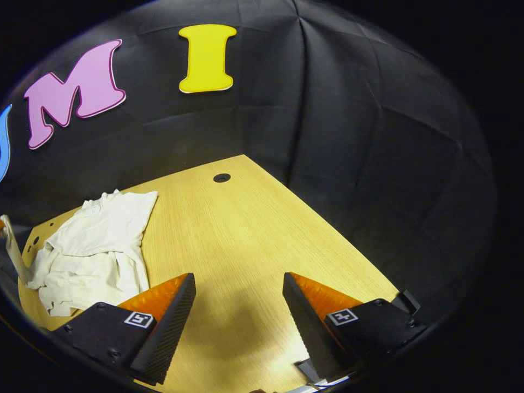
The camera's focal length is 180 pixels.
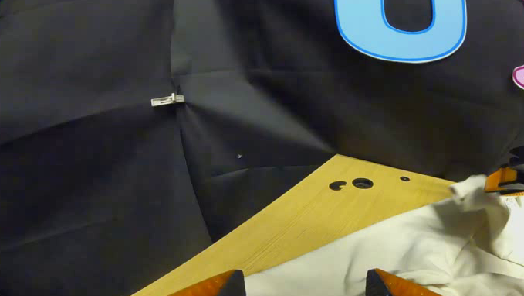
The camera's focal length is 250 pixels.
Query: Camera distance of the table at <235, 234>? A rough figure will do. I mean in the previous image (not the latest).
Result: 33 cm
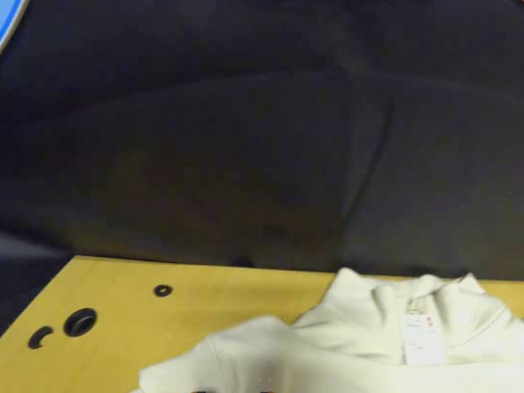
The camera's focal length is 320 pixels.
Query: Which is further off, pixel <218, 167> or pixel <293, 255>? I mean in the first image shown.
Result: pixel <218, 167>
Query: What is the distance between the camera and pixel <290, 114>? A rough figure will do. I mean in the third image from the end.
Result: 57 cm
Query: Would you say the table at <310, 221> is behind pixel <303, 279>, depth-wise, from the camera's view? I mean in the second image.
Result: yes
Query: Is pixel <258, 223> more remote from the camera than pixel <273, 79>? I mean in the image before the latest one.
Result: no
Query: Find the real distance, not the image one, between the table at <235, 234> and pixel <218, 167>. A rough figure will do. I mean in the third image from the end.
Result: 35 cm
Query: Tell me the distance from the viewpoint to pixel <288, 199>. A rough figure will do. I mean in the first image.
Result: 41 cm
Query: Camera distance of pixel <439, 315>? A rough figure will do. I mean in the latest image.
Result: 26 cm
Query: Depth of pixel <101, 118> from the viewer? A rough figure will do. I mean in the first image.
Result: 28 cm
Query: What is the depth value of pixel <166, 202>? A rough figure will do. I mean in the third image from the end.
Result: 42 cm
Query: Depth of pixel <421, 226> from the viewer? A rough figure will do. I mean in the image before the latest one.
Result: 39 cm
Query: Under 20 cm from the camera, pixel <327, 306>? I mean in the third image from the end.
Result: yes
